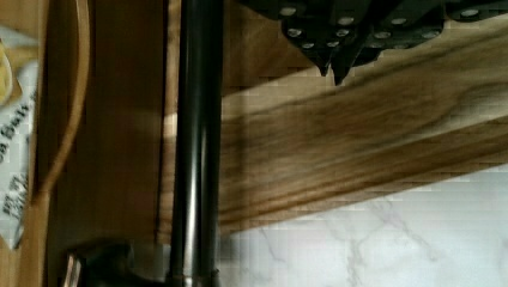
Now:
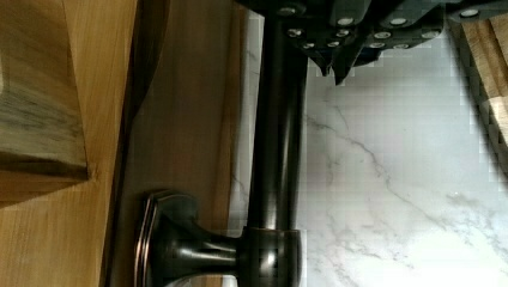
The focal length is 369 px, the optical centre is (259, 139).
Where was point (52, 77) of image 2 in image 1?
out of view
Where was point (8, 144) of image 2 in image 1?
out of view
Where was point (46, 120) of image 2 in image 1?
out of view
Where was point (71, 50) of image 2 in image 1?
out of view
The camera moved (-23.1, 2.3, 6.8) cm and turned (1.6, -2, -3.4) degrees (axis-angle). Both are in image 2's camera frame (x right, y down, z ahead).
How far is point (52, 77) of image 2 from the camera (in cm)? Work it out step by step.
Match in image 1: out of view, so can't triangulate
Depth by eye ≈ 11.5 cm
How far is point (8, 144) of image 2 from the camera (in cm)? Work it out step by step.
Match in image 1: out of view, so can't triangulate
Depth by eye ≈ 9.7 cm
